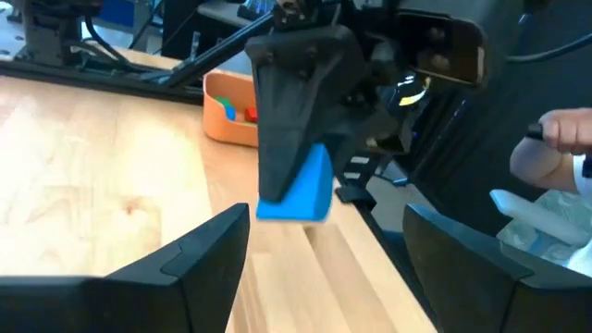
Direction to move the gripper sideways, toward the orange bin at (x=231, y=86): left.
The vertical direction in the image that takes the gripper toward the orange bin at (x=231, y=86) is up.
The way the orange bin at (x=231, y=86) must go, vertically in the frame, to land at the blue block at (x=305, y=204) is down.
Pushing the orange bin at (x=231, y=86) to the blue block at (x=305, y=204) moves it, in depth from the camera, closer
